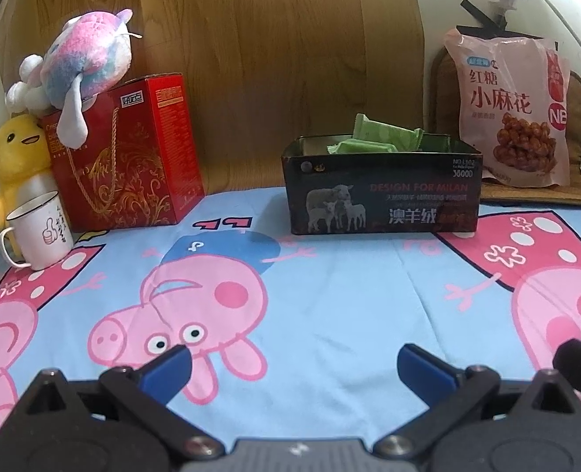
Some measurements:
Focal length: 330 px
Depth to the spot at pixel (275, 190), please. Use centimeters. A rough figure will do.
47

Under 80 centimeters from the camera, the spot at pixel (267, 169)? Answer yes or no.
Yes.

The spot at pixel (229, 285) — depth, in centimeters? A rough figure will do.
28

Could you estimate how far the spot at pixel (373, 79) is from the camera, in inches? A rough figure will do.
17

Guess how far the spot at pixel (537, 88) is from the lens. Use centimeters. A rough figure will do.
35

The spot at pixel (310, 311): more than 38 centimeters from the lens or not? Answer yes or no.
No.

